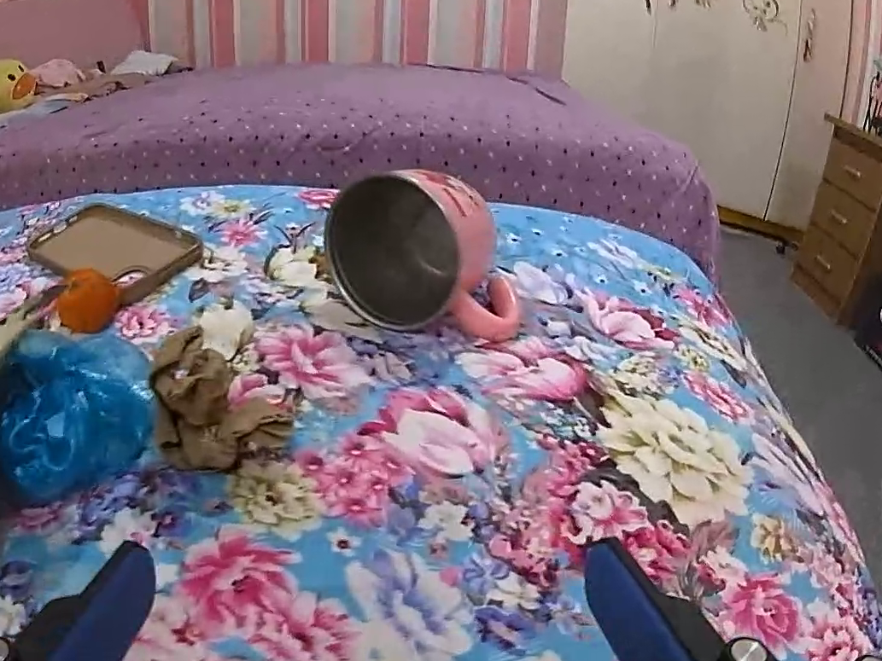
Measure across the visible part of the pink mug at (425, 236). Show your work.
Real size ≈ 7.6 cm
Endpoints: (415, 330), (432, 171)
Size in pixels = √((432 - 415)² + (330 - 171)²) = 160 px
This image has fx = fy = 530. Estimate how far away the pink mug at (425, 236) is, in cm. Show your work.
Depth = focal length · real size / size in pixels = 530 · 7.6 / 160 = 25.2 cm
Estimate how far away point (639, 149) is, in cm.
79.7
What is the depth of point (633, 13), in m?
1.555
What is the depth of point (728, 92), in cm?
165.8
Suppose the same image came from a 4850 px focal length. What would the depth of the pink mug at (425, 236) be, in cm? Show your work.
Depth = focal length · real size / size in pixels = 4850 · 7.6 / 160 = 230.4 cm
